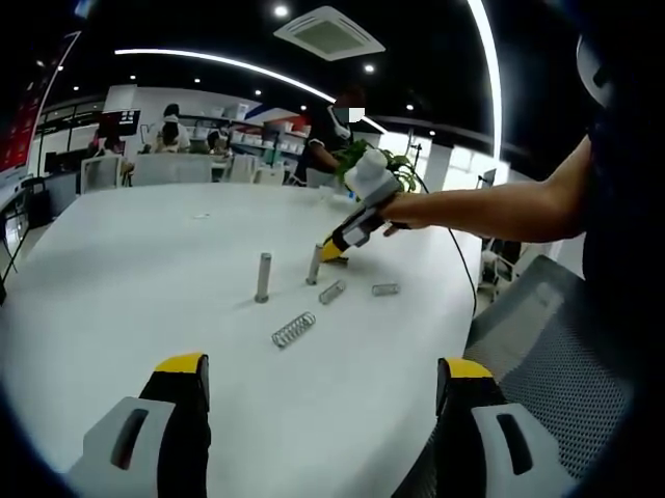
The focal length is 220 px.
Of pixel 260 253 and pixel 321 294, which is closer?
pixel 321 294

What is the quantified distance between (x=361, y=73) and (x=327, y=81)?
756 mm

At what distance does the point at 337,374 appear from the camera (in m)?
0.176

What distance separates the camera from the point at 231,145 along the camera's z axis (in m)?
4.088

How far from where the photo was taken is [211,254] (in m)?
0.320

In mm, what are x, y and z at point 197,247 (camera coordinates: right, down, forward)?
(-225, -19, 330)

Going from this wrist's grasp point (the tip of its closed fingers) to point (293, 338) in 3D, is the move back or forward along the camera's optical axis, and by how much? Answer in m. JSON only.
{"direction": "forward", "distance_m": 0.089}

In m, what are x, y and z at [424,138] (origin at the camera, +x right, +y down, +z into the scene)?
(2.503, -3.157, 4.778)

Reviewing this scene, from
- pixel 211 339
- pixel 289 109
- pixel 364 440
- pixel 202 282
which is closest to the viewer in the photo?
pixel 364 440

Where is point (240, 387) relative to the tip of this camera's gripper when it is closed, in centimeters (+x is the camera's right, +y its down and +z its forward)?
(-7.2, 4.1, 2.3)

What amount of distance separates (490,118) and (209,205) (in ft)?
16.318

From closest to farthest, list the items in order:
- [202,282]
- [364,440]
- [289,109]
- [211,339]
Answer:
1. [364,440]
2. [211,339]
3. [202,282]
4. [289,109]

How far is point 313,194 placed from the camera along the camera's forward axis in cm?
120.3

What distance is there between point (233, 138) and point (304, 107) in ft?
6.205

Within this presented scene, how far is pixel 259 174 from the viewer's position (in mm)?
2837

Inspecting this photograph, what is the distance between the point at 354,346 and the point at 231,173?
283.0 centimetres

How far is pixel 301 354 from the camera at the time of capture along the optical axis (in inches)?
7.44

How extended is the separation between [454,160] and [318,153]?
15.747 feet

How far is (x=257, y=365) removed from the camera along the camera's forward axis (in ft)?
0.536

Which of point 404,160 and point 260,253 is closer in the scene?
point 260,253

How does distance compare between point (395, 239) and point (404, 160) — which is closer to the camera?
point (395, 239)

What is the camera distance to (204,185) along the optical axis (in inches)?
36.42

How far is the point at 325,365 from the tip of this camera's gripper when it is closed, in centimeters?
7.8

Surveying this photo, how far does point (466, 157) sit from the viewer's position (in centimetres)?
424.0

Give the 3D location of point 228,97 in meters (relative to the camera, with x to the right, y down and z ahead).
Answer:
(-2.416, -3.865, 3.797)

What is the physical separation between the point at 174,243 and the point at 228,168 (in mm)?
2643

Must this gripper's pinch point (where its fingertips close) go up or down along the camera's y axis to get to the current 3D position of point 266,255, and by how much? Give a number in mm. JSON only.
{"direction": "up", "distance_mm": 61}
